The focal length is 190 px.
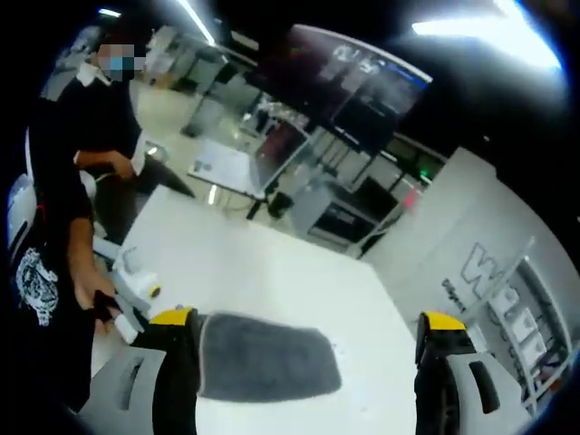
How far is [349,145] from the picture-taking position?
1.637 ft

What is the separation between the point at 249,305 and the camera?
17.05 inches

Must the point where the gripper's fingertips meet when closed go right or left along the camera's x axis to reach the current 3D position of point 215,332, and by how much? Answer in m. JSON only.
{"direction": "left", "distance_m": 0.175}

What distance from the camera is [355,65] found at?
1.365 feet

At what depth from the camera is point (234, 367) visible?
26.4 centimetres

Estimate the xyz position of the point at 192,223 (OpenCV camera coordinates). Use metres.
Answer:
(-0.327, -0.010, 0.511)

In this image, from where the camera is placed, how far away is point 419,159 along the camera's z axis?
3105 mm

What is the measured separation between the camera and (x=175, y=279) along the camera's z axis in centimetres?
35.1

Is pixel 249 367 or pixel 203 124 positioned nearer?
pixel 249 367

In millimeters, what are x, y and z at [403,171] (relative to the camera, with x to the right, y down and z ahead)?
(2036, -1096, 3339)

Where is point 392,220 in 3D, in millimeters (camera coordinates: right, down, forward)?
(1411, -92, 2740)

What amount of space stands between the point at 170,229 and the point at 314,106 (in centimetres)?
55.4

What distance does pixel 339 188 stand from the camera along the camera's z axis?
8.439ft

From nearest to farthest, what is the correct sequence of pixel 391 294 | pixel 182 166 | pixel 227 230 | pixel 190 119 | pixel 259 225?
pixel 227 230, pixel 259 225, pixel 182 166, pixel 391 294, pixel 190 119

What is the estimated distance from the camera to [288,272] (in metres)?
0.627

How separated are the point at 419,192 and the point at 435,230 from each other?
0.655 meters

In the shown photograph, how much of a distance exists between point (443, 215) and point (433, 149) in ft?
4.820

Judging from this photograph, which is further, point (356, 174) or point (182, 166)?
point (356, 174)

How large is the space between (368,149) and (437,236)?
94.73 inches

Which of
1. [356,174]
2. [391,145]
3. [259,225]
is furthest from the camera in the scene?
[356,174]

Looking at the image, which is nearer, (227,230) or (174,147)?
(227,230)

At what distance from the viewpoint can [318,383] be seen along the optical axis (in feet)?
1.084

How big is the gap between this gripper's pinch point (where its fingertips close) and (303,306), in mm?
454

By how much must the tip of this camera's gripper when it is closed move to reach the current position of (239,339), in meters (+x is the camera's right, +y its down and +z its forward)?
(-0.134, 0.169, 0.193)

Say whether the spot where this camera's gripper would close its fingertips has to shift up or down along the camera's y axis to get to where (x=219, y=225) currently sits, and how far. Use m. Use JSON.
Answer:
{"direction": "up", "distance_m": 0.060}

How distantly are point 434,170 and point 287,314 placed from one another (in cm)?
360.4

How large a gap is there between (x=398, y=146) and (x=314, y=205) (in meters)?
2.696
